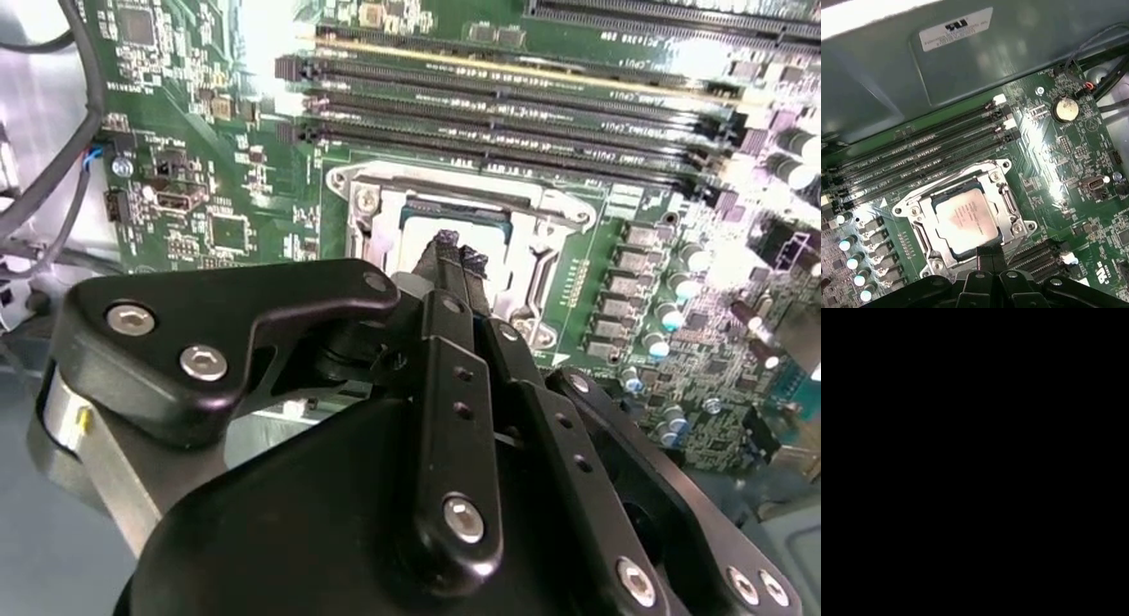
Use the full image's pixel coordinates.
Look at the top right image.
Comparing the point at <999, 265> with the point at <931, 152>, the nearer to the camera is the point at <999, 265>.
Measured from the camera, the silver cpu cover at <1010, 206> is 0.20 m away.
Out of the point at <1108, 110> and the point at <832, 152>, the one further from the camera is the point at <1108, 110>.
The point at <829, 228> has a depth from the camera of 0.20 m.
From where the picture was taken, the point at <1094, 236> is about 0.22 m away.
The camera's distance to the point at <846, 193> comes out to 0.19 m.
